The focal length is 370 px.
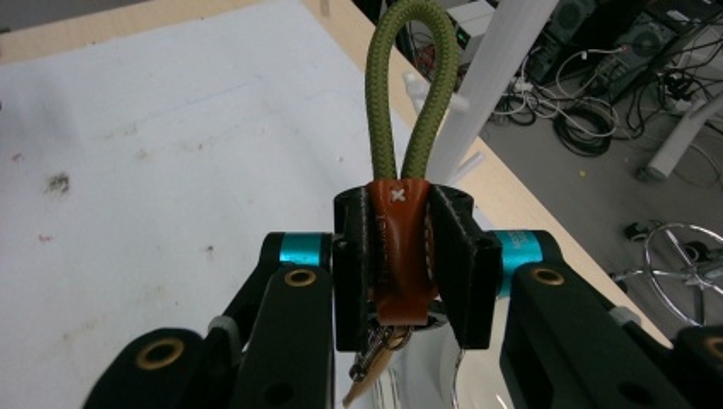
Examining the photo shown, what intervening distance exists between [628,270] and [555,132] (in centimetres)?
52.8

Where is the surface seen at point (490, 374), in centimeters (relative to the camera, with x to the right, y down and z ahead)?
(10.1, 13.3, 28.9)

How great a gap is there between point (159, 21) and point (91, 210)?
28.0 centimetres

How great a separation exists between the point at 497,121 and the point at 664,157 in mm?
559

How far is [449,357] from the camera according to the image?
0.790 ft

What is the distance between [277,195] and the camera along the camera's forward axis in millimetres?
361

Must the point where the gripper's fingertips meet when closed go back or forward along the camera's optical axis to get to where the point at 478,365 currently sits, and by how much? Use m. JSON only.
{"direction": "forward", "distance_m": 0.177}

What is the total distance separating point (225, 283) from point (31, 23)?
467mm

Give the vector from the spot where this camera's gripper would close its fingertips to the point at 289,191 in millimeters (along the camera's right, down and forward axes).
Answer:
(-80, -19, 253)

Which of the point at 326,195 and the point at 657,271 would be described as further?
the point at 657,271

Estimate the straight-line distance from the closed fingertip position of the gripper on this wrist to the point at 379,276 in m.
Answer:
0.023

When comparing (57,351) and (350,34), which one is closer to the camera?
(57,351)

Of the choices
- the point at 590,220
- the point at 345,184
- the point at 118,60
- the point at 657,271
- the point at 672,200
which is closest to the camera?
the point at 345,184

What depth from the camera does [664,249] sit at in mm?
1100

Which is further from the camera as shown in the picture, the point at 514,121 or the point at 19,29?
the point at 514,121

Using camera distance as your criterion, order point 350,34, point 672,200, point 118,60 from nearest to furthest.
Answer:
point 118,60
point 350,34
point 672,200

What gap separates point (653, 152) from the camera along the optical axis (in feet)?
4.427

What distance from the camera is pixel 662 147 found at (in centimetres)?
126.4

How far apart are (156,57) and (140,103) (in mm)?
73

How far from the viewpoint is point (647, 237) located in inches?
41.77

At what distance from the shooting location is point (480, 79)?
0.176 metres

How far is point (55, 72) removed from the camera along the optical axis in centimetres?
40.2

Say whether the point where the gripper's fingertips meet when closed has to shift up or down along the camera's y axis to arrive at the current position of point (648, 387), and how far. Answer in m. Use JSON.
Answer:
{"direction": "down", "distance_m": 0.016}

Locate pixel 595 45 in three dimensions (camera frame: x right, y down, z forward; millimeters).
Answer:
(861, -583, 1349)

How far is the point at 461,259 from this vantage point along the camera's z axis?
0.077 metres

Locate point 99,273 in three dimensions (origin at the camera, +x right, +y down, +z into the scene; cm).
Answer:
(-21.7, 5.8, 30.5)

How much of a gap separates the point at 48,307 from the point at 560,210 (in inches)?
49.04
